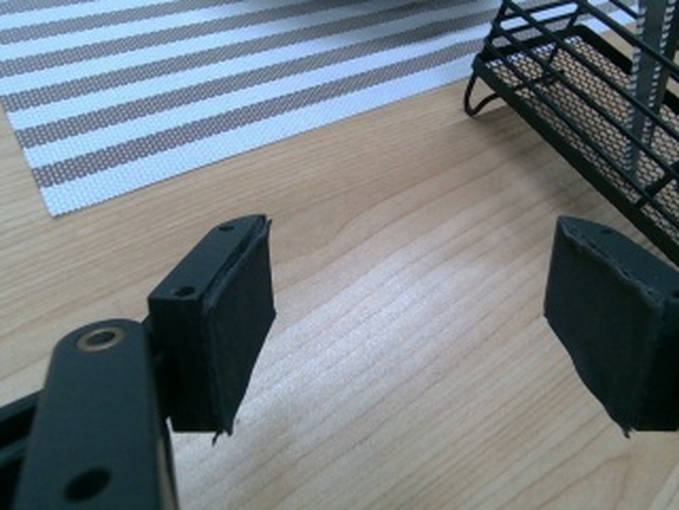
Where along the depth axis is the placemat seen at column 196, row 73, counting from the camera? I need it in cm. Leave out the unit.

22.7

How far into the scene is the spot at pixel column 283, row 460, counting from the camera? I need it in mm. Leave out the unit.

139

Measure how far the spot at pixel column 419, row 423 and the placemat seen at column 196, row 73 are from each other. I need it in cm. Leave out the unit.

18.7

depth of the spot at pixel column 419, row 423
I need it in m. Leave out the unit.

0.147

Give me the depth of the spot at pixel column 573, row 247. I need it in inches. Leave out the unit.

3.5

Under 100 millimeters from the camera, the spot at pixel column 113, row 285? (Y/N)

N

